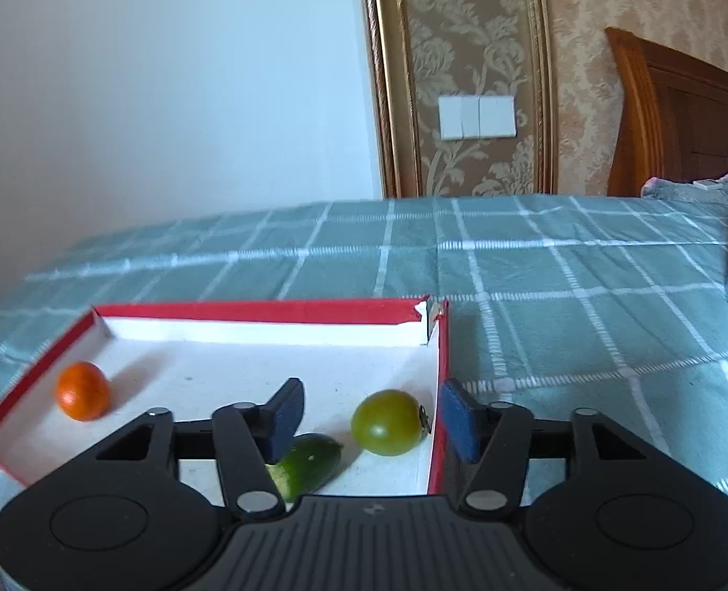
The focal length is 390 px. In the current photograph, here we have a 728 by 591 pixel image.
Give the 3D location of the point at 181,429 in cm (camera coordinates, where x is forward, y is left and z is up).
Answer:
(8.3, 4.4, -3.2)

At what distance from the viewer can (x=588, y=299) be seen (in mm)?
293

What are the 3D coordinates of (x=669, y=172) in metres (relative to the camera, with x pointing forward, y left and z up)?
(0.742, -0.789, 0.320)

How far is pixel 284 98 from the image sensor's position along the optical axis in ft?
2.41

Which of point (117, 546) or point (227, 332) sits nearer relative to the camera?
point (117, 546)

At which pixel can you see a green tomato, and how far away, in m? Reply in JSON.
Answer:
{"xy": [387, 422], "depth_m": 0.175}

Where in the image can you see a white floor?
[438,364]

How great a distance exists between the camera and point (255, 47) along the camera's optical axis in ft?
2.20

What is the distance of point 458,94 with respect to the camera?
69.8 centimetres

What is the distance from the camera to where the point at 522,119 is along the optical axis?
73.9cm

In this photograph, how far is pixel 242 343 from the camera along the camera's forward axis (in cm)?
28.7

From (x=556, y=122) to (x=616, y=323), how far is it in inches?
28.67

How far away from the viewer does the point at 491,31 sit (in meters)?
0.64

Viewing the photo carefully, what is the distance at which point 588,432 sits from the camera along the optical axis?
0.07 metres

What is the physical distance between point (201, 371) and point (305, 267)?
0.17 metres

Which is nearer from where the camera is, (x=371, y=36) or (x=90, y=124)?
(x=371, y=36)

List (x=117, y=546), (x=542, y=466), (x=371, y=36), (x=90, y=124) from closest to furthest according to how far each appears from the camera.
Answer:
(x=117, y=546)
(x=542, y=466)
(x=371, y=36)
(x=90, y=124)

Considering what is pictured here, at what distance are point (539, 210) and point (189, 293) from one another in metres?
0.44

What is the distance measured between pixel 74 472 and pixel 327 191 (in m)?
0.83
